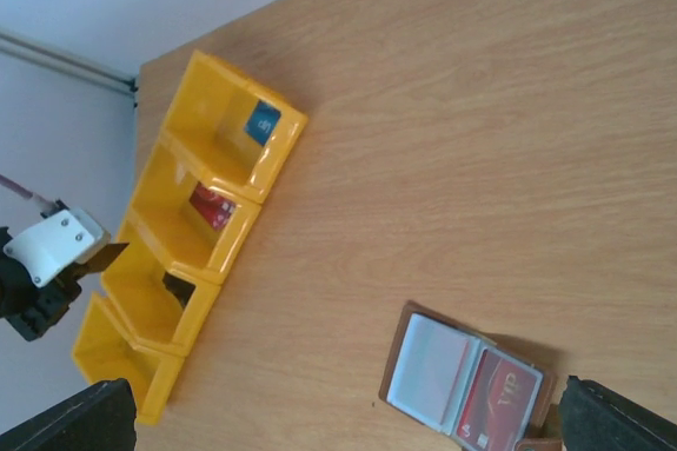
### How far ahead along the tool axis is the red credit card at pixel 504,385 from the TCP?
approximately 22.8 cm

### Quick one: lateral offset from the jaws to the card holder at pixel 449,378?
right by 9.5 cm

### Figure out whether the red credit card at pixel 504,385 lies left or right of the hand.
right

### how far do the fingers have to go forward to get to the card holder
approximately 25.9 cm

